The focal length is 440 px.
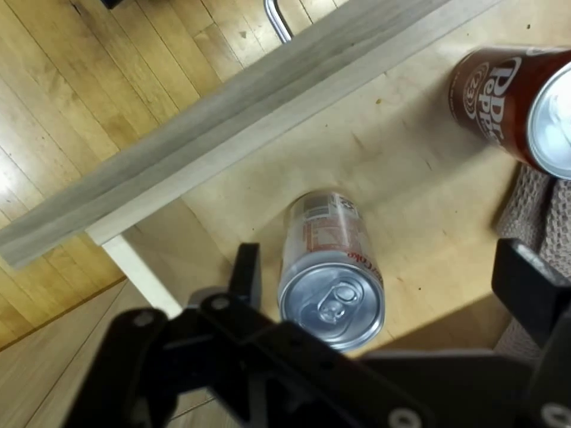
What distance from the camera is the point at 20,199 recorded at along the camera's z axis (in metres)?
1.071

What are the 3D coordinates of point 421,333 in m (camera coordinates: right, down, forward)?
(0.107, 0.094, 0.340)

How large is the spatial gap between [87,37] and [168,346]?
992 mm

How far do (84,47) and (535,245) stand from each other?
0.952 meters

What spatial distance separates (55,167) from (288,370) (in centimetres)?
110.1

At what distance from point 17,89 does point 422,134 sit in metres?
0.997

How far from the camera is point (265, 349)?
9.1cm

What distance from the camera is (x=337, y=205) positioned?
271 millimetres

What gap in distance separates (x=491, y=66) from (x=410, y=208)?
111 mm

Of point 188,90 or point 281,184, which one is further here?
point 188,90

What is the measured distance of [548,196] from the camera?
281mm

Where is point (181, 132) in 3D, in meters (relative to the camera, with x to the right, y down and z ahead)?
(-0.042, -0.033, 0.179)

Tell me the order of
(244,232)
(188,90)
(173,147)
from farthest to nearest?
(188,90)
(244,232)
(173,147)

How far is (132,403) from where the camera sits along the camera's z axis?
0.083 metres

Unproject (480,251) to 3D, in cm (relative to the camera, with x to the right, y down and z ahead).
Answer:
(14.2, 2.7, 31.5)

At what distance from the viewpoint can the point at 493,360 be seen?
0.096 metres

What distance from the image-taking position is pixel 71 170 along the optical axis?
103.4 cm

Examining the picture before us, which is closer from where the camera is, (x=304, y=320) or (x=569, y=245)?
(x=304, y=320)

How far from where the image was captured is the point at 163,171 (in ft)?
0.612

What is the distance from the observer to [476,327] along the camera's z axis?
335 millimetres

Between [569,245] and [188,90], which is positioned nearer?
[569,245]

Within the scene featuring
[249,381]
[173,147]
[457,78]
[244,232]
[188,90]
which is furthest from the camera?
[188,90]

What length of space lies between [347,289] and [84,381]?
0.432 ft
